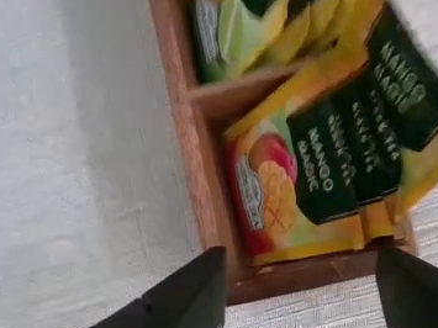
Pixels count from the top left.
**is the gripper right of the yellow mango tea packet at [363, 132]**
No

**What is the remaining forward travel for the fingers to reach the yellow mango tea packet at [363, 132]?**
1.3 inches

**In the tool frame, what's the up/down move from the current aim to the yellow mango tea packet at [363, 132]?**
Up by 1.1 inches

